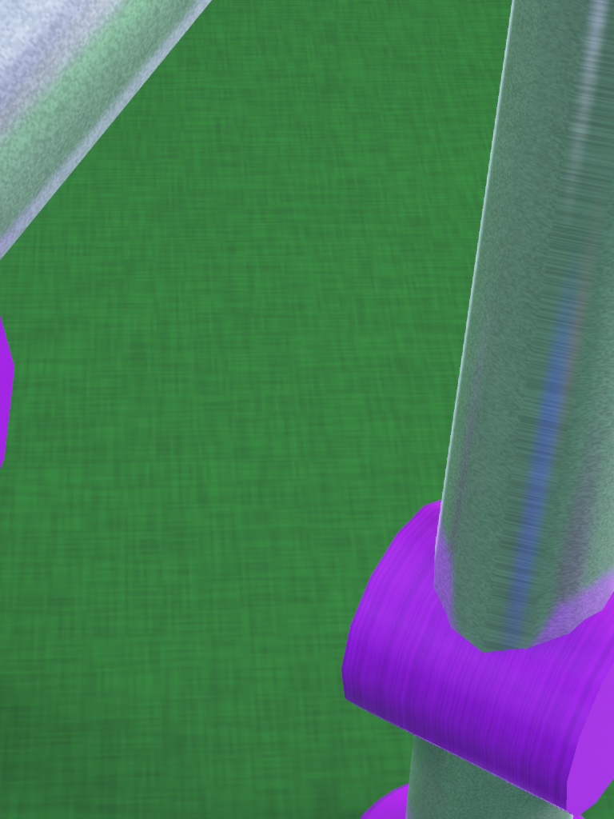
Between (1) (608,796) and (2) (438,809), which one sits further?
(1) (608,796)

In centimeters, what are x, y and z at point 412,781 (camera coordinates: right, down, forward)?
(4.5, 15.9, 88.4)

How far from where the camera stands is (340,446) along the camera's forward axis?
1.22 m

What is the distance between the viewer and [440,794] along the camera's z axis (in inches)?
33.91

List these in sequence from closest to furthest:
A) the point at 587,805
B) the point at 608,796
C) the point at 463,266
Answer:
the point at 587,805 → the point at 608,796 → the point at 463,266

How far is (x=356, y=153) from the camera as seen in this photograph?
147.3 cm

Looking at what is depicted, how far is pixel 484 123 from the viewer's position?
4.961 feet

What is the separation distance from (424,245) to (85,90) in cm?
97.6

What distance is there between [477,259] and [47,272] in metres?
0.65

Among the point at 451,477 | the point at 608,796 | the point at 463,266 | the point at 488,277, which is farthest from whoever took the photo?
the point at 463,266

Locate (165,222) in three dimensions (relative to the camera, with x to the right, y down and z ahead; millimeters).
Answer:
(-96, -126, 1395)

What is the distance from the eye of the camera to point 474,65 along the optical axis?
5.182 feet

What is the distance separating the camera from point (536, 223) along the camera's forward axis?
69.7cm

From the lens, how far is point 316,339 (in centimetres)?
129.9

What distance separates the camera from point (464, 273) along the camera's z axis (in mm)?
1362

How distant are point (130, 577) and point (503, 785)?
1.108ft

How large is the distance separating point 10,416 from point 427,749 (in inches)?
17.95

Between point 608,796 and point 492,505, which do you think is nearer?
point 492,505

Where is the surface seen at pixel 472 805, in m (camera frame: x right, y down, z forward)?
(0.068, 0.163, 0.853)

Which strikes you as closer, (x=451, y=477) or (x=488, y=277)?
(x=488, y=277)

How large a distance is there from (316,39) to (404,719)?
87.2 centimetres

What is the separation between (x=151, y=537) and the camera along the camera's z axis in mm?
1150

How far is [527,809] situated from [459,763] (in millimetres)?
37
